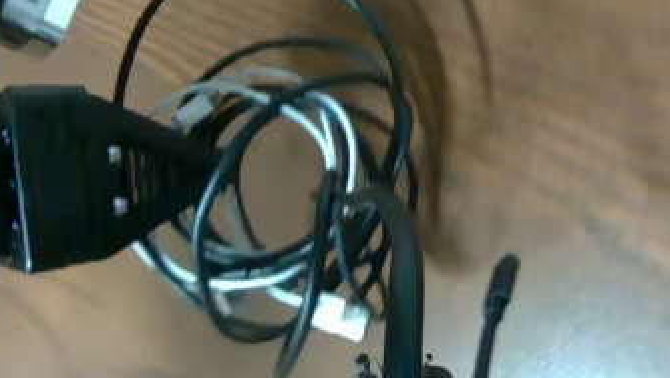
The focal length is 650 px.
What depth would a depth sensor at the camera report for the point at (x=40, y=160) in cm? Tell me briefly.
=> The point at (x=40, y=160) sits 24 cm from the camera.
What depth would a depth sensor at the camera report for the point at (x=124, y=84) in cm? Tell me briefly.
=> The point at (x=124, y=84) sits 47 cm from the camera.
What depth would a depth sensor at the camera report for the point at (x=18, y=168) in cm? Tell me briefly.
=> The point at (x=18, y=168) sits 23 cm from the camera.
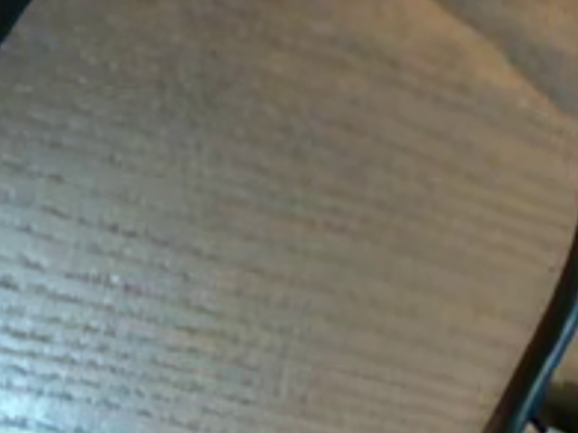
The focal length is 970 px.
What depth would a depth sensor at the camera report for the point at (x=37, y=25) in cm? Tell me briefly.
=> The point at (x=37, y=25) sits 13 cm from the camera.
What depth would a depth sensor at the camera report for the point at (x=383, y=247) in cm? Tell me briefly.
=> The point at (x=383, y=247) sits 16 cm from the camera.
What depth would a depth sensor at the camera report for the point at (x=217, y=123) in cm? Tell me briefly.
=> The point at (x=217, y=123) sits 14 cm from the camera.
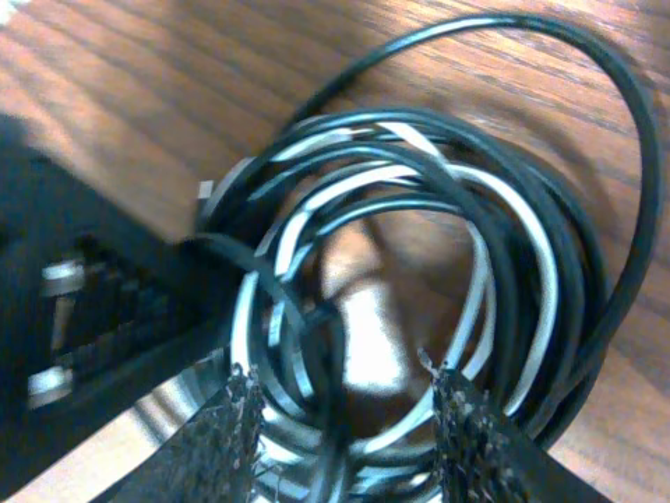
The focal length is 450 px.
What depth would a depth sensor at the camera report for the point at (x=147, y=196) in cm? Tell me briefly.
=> The point at (x=147, y=196) sits 17 cm from the camera.
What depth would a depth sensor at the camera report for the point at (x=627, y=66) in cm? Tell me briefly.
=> The point at (x=627, y=66) sits 12 cm from the camera.
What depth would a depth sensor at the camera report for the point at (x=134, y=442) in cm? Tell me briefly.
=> The point at (x=134, y=442) sits 17 cm from the camera.
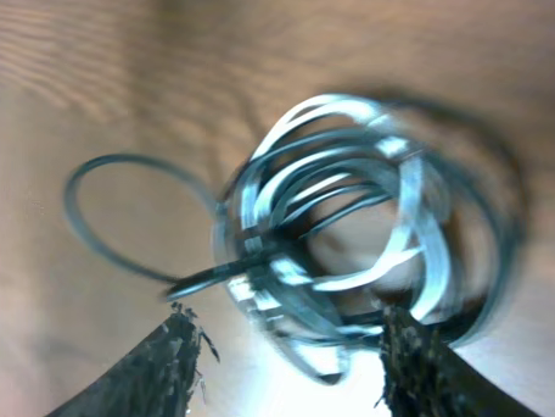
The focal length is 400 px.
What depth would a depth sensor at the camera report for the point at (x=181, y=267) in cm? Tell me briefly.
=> The point at (x=181, y=267) sits 28 cm from the camera.
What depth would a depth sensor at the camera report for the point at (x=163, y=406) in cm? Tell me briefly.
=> The point at (x=163, y=406) sits 8 cm from the camera.
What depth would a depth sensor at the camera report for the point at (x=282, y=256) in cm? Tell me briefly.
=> The point at (x=282, y=256) sits 22 cm from the camera.
